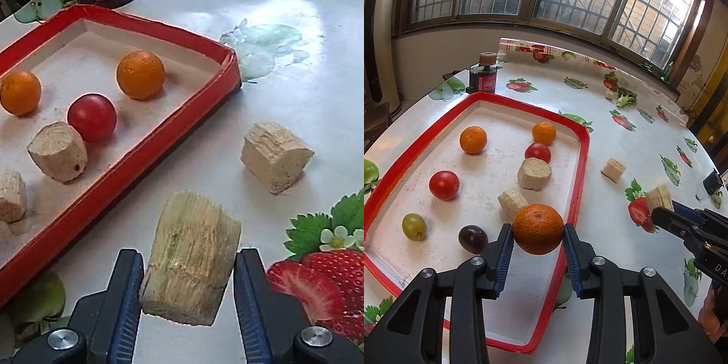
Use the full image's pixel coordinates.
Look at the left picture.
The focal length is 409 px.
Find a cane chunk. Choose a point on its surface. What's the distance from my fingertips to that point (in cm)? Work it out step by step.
Where the fingertips would meet: at (188, 269), depth ~ 12.9 cm
Cane chunk: at (192, 266), depth ~ 11.5 cm
Ahead = object depth - fingertip depth = 11.5 - 12.9 = -1.4 cm
Right of the fingertips ~ 0.1 cm
Down from the fingertips ~ -0.5 cm
Distance = sqrt(ahead**2 + right**2 + down**2) = sqrt((-1.4)**2 + 0.1**2 + (-0.5)**2) = 1.5 cm
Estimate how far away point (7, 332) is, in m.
0.19
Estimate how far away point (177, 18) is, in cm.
36.5
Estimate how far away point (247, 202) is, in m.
0.21
